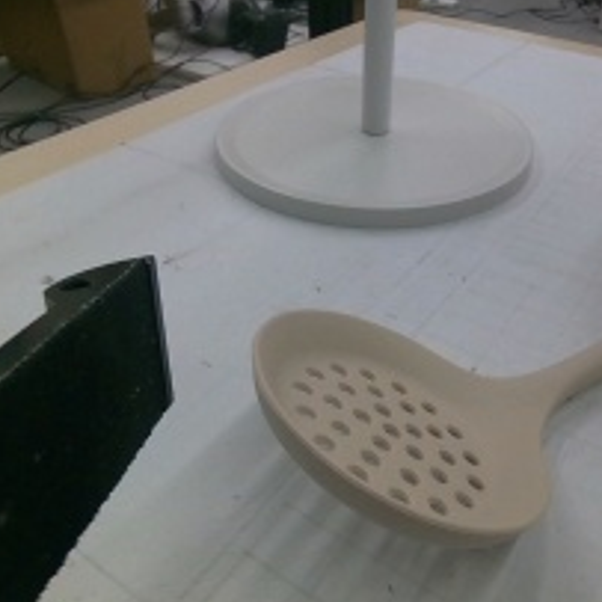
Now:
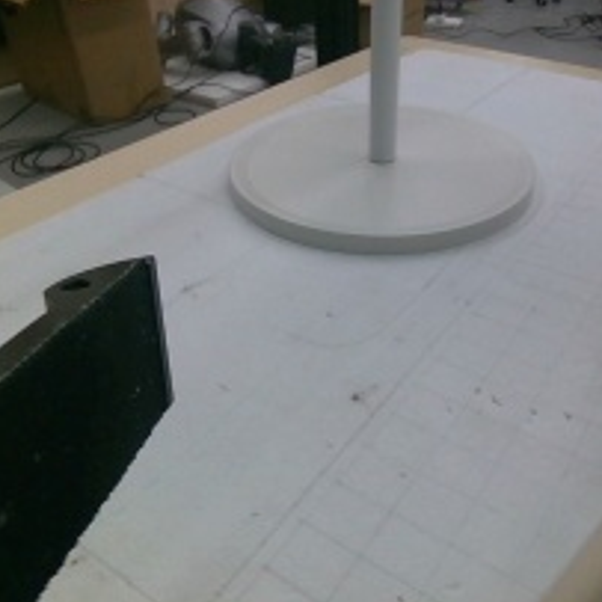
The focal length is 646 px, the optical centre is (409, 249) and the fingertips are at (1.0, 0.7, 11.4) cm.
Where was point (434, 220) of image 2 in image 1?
[429, 194]
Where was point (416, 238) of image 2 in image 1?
[410, 212]
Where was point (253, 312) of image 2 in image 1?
[239, 286]
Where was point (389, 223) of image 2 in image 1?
[383, 196]
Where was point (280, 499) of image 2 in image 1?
[263, 481]
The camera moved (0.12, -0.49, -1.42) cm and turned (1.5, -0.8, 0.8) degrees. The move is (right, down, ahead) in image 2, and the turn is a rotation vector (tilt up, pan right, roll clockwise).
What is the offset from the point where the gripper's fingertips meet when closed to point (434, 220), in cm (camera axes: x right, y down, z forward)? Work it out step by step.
Same point in image 1: (429, 194)
Lens distortion: small
Corrected for the turn = (429, 194) rotated by (-1.5, 0.8, -0.8) degrees = (437, 211)
Shift in y = 211 - 220 = -9 px, too small to triangulate
Estimated depth ≈ 37.9 cm
Right of the camera = (x - centre x) * depth / focal length = (434 - 409) * 37.9 / 646 = 1.5 cm
Down from the camera = (y - centre y) * depth / focal length = (220 - 249) * 37.9 / 646 = -1.7 cm
From the fingertips = (right, down, depth) - fingertips = (1.5, -1.7, 37.9) - (1.0, 0.7, 11.4) = (0.5, -2.4, 26.5) cm
Would the fingertips close on that exact spot? no
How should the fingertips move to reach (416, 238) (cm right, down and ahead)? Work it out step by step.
Same point in image 1: (410, 212)
Lens distortion: small
Corrected for the turn = (410, 212) rotated by (-1.5, 0.8, -0.8) degrees = (419, 229)
Shift in y = 229 - 238 = -9 px, too small to triangulate
Estimated depth ≈ 36.7 cm
Right of the camera = (x - centre x) * depth / focal length = (416 - 409) * 36.7 / 646 = 0.4 cm
Down from the camera = (y - centre y) * depth / focal length = (238 - 249) * 36.7 / 646 = -0.6 cm
From the fingertips = (right, down, depth) - fingertips = (0.4, -0.6, 36.7) - (1.0, 0.7, 11.4) = (-0.6, -1.3, 25.3) cm
Would the fingertips close on that exact spot? no
